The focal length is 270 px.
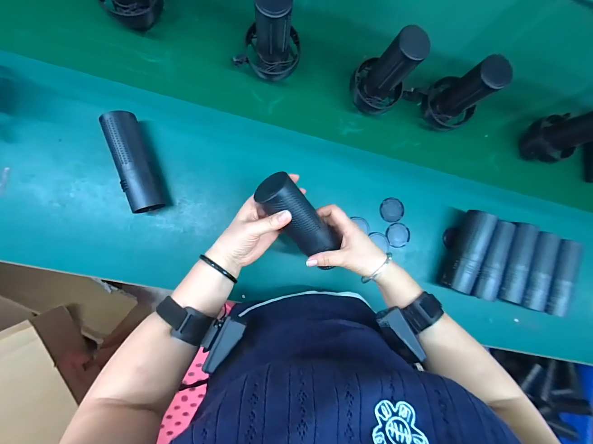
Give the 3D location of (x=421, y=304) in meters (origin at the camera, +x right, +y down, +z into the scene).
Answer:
(0.164, 0.108, 0.349)

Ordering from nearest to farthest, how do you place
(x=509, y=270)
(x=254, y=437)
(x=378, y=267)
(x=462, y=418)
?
(x=254, y=437) < (x=462, y=418) < (x=378, y=267) < (x=509, y=270)

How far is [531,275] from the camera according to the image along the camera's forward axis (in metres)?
0.547

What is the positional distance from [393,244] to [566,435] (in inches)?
58.13

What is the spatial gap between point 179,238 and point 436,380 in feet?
1.444

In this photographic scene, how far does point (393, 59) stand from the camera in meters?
0.421

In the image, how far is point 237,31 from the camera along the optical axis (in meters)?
0.542

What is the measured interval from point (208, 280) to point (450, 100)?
0.527 metres

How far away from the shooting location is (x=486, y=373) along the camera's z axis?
30.8 centimetres

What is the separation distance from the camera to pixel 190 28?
52.9 centimetres

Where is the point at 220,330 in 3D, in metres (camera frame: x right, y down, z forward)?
(-0.094, 0.135, 0.332)

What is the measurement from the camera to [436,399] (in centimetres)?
19.0

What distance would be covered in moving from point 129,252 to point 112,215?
0.233ft

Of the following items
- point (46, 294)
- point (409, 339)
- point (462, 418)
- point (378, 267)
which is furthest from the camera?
point (46, 294)

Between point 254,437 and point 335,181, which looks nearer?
point 254,437

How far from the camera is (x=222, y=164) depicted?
0.510 m

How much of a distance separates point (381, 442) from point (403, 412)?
27 mm

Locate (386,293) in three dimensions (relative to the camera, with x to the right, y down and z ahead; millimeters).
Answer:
(127, 101, 376)

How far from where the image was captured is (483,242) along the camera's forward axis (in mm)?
519

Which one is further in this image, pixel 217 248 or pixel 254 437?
pixel 217 248

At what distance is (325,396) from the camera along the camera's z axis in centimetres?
17.9

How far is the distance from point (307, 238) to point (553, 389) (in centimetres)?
144.3

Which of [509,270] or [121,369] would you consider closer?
[121,369]
